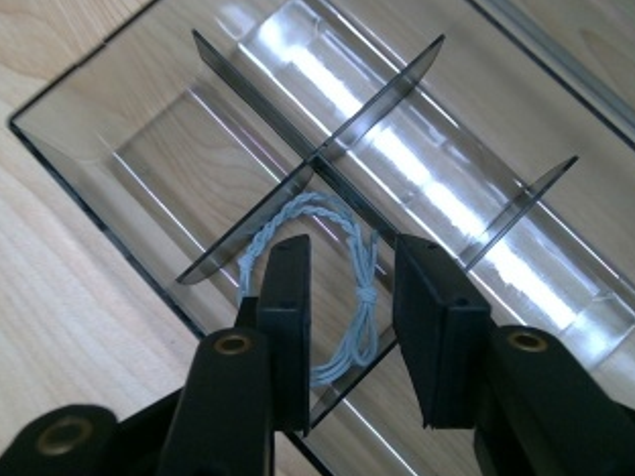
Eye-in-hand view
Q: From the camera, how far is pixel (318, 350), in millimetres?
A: 156 mm
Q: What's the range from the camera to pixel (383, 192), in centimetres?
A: 16.5 cm
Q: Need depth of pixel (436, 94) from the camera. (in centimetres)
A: 17.1 cm
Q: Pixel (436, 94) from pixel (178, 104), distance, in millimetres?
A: 100 mm
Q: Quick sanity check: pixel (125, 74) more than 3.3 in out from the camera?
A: yes
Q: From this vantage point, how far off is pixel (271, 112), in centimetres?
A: 16.9 cm
